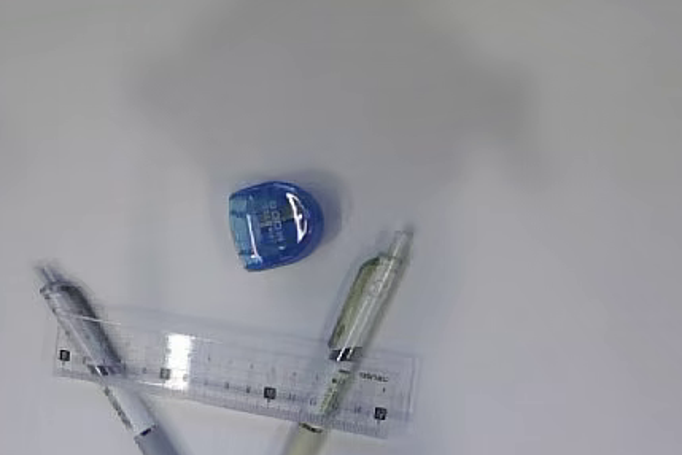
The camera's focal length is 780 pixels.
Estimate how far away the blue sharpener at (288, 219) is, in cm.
34.8
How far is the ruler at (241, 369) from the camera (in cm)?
36.5
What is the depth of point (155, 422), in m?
0.367
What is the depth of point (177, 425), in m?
0.370
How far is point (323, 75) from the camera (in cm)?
34.9
